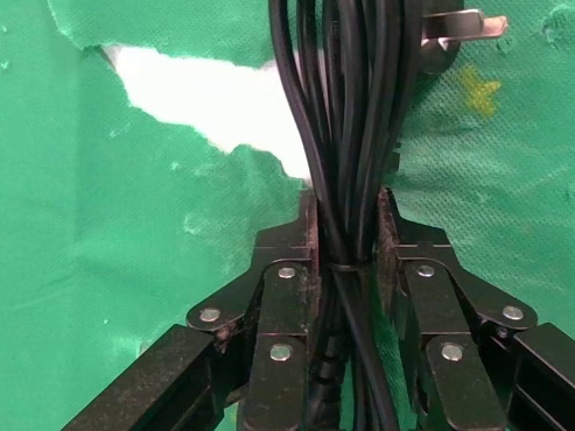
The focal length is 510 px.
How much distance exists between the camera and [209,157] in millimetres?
193

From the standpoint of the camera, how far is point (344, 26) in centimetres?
12.9

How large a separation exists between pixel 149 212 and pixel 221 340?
0.109 meters

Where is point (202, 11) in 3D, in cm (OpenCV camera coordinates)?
(-3.1, -7.5, 18.5)

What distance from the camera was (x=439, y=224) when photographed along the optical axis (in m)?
0.173

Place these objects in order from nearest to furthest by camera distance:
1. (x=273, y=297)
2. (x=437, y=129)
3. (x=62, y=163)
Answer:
1. (x=273, y=297)
2. (x=437, y=129)
3. (x=62, y=163)

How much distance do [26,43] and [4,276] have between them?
0.101 meters

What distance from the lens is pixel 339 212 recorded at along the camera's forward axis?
147 millimetres

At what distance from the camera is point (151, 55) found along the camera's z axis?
193mm

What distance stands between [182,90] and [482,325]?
137mm

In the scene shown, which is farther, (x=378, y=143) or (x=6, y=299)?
(x=6, y=299)

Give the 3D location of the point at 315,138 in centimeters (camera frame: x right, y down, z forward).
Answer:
(0.8, -2.2, 14.3)

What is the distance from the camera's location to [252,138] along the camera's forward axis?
187 mm

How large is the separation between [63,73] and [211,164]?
7.2 centimetres

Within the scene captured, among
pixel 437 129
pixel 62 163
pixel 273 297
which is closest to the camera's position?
pixel 273 297

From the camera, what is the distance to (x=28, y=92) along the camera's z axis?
0.694 ft

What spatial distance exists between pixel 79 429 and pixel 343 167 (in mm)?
89

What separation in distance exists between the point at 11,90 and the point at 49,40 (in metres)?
0.028

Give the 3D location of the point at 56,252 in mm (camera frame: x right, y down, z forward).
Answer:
(-97, 15, 220)

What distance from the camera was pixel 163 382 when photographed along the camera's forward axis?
94mm

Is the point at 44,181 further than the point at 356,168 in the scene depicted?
Yes

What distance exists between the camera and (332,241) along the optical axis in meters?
0.148

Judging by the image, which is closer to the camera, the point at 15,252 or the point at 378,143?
the point at 378,143
